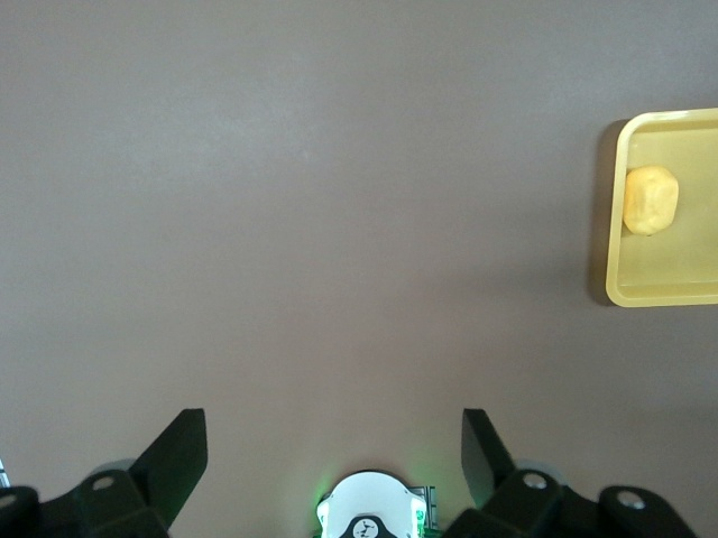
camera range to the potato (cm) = 56.2
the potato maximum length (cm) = 8.9
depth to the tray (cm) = 61.4
